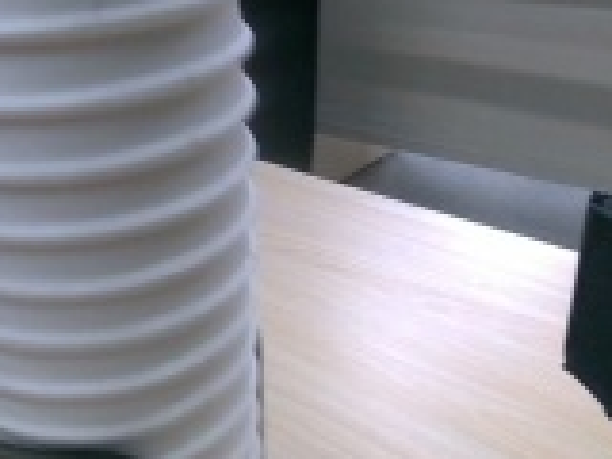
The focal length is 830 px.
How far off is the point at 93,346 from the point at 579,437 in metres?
0.286

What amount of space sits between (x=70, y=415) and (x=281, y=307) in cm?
31.5

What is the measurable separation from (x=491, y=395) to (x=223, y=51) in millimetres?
298

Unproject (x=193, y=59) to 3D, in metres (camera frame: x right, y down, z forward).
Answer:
(-0.024, -0.036, 0.172)

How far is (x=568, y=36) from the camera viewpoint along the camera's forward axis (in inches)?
60.40

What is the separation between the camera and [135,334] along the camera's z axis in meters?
0.186

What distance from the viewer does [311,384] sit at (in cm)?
43.8

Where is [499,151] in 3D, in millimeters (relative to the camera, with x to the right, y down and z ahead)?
(371, -157, 1702)

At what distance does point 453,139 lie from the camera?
175.6 centimetres

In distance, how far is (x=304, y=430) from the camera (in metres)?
0.406

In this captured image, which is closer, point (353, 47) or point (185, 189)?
point (185, 189)

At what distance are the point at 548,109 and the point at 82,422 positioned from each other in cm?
152.5

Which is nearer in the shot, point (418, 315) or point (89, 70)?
point (89, 70)

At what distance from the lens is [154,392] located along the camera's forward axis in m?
0.196

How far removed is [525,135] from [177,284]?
5.068 ft

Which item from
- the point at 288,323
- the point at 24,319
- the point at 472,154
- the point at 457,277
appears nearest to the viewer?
the point at 24,319

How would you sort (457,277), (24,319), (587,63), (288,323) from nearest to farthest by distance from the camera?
(24,319), (288,323), (457,277), (587,63)

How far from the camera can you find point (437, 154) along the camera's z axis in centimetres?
179.4

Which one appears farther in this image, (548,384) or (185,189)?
(548,384)

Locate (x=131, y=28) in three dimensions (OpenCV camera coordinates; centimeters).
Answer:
(-3.4, -3.9, 15.7)

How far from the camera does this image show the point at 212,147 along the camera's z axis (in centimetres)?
18.4

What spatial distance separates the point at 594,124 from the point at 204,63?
4.914 feet

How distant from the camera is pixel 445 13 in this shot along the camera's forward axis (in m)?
1.666
